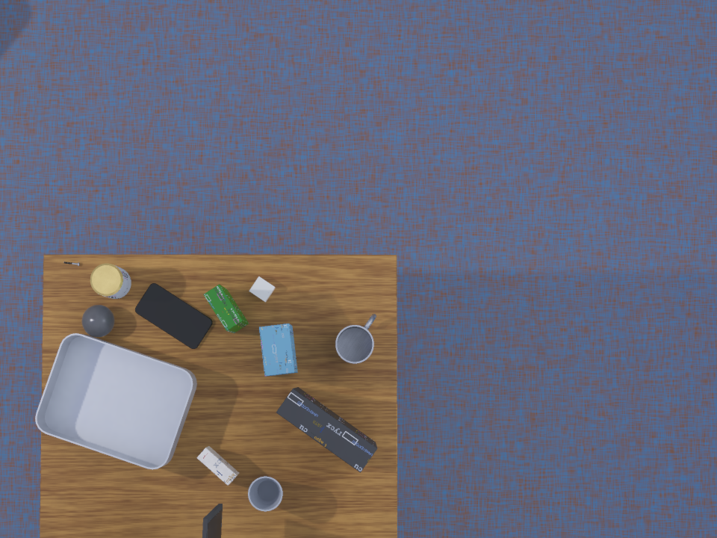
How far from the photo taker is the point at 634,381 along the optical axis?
3.893 metres

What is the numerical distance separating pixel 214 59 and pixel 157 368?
3.445 ft

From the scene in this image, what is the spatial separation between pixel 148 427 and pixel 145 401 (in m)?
0.053

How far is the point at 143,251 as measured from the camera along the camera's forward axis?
391.2 cm

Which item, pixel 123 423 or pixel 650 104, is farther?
pixel 650 104

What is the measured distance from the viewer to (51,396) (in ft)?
10.493

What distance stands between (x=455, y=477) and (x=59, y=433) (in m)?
1.117

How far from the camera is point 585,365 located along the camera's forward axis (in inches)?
153.37

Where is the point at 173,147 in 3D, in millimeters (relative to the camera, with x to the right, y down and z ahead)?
(-470, -308, 3930)

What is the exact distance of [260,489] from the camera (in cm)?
318.6

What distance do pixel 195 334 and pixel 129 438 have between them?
0.834ft

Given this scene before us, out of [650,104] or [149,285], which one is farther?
[650,104]

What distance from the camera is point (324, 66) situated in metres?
3.945

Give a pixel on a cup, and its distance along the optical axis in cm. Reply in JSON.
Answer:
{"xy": [265, 493], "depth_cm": 318.5}

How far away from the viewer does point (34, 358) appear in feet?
12.773

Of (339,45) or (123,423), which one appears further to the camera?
(339,45)

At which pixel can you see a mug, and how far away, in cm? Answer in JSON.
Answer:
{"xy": [355, 342], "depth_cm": 320.7}

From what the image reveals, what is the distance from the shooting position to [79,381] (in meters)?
3.201

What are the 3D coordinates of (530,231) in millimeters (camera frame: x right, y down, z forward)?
(436, -96, 3918)
